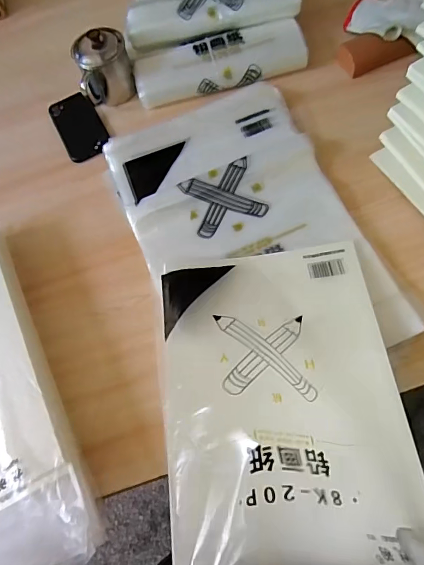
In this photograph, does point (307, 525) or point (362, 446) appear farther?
point (362, 446)

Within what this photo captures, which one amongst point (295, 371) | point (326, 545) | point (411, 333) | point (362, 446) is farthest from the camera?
point (411, 333)

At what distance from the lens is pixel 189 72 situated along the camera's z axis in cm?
69.4

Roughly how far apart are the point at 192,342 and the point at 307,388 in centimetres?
13.7

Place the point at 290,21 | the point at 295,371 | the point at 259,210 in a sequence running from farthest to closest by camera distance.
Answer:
the point at 290,21 → the point at 259,210 → the point at 295,371

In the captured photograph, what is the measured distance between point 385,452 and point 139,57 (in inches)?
27.73

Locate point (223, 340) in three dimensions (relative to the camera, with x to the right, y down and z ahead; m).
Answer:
(0.013, 0.066, 0.465)

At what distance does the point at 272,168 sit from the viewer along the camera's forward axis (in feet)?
2.033

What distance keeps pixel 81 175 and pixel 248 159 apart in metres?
0.279

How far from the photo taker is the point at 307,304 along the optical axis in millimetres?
509

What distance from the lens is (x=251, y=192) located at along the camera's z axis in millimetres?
614

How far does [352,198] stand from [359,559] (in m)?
0.459

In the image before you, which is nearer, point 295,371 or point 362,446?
point 362,446

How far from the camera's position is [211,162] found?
64.0 cm

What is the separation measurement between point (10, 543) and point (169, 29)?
760 millimetres

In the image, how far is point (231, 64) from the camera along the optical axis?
0.690 m

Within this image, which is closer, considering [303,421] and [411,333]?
[303,421]

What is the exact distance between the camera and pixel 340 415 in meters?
0.428

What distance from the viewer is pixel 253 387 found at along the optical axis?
0.420 meters

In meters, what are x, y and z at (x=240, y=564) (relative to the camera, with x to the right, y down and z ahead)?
(0.024, 0.231, 0.336)

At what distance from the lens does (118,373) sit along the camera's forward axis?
54.8cm

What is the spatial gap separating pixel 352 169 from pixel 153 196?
309 mm

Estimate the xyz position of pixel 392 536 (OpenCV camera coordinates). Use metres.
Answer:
(0.157, 0.221, 0.357)
